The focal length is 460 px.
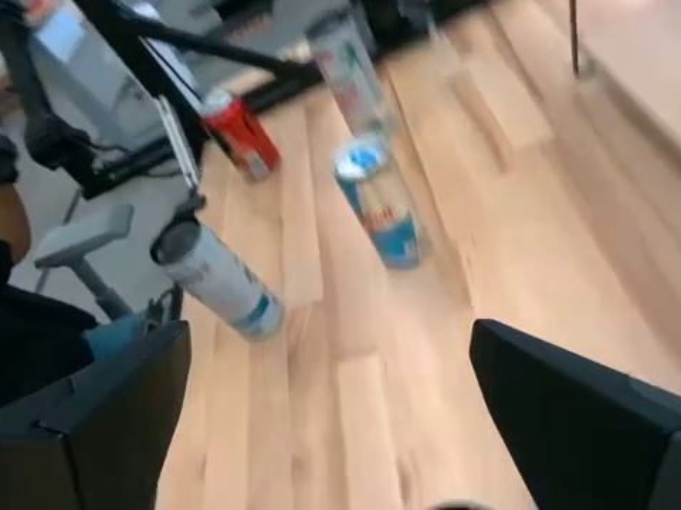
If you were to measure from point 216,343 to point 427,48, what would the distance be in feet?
1.69

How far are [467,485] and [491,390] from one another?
27.5cm

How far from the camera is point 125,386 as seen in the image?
70mm

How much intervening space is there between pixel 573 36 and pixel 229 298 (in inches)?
17.99

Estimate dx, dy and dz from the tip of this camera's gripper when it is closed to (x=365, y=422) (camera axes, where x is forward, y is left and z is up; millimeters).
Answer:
(278, -21, -122)

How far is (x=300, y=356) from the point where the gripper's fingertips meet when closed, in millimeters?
351

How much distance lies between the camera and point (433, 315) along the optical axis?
425mm

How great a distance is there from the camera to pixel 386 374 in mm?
406

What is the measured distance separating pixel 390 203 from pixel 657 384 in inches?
8.99

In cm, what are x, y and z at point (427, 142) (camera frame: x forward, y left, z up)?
(56.7, -10.3, 13.6)

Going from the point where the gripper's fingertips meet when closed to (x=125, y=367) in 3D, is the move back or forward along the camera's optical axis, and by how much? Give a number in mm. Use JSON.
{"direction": "back", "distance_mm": 35}

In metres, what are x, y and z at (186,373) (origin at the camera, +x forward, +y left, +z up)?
(0.101, 0.035, -0.027)

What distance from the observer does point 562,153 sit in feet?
1.57

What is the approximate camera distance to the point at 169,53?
0.69 metres

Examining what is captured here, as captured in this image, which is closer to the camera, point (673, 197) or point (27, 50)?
point (673, 197)

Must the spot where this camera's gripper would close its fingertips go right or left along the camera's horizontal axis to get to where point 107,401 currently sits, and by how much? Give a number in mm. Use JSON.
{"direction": "left", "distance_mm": 34}

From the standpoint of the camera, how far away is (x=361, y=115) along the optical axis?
577mm

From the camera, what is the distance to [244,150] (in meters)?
0.60

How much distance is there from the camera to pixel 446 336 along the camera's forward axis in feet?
1.34

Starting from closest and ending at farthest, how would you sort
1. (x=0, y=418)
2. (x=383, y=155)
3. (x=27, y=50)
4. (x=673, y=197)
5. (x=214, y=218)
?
1. (x=0, y=418)
2. (x=383, y=155)
3. (x=673, y=197)
4. (x=214, y=218)
5. (x=27, y=50)

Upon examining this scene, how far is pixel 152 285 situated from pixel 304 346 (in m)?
0.29

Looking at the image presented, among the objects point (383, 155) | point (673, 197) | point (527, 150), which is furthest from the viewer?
point (527, 150)

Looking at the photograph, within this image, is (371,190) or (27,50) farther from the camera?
(27,50)

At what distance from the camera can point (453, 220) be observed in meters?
0.48

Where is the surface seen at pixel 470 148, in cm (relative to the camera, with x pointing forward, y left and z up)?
(53.4, -14.4, 12.0)

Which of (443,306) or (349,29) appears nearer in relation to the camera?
(443,306)

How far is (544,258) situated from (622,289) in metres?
0.06
